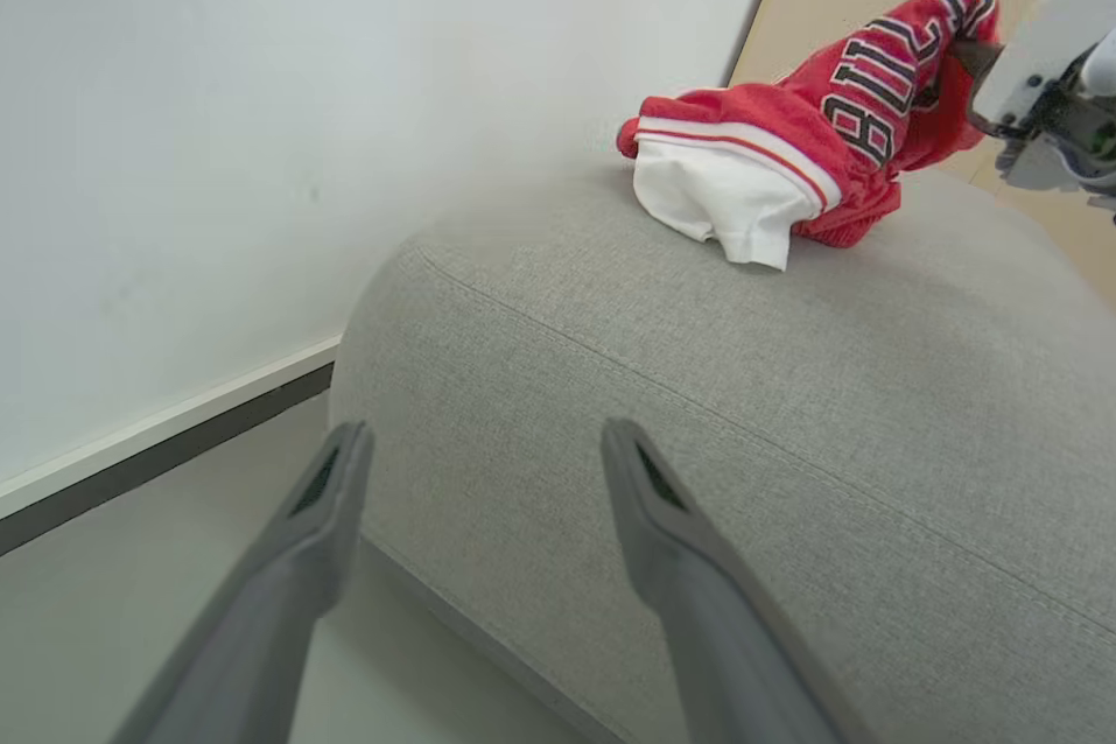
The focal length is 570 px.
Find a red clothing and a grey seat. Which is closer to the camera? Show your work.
Red clothing: pixel (776, 145), depth ≈ 34.6 cm
Grey seat: pixel (776, 436), depth ≈ 27.0 cm
Compare the depths: 27.0 < 34.6
Answer: grey seat
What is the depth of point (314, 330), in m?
0.684
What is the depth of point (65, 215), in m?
0.399
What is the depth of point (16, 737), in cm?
37.4
